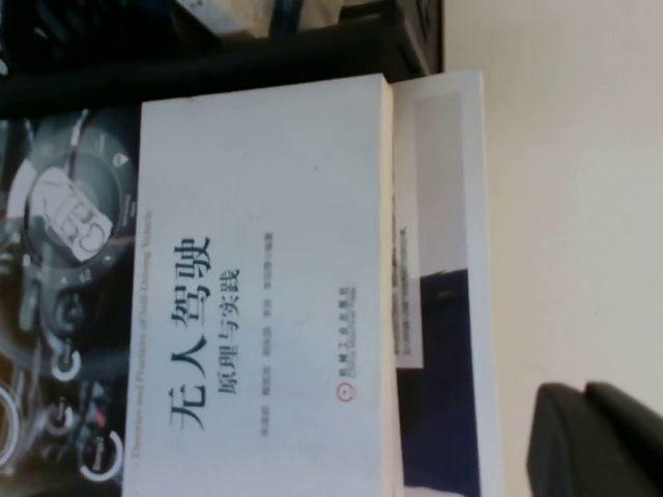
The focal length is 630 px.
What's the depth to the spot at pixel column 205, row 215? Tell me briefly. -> About 25.0 centimeters from the camera.
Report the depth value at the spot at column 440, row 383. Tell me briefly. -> Around 23.8 centimeters.
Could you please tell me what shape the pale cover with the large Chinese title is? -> It is rectangular.
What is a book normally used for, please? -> Reading and learning
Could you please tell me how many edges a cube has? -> Twelve edges
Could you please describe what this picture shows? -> A Chinese book with a pale cover and a dark picture on part of it lies on top of another flat printed item on a light surface, with a black container beside them and a dark gripper part in the corner.
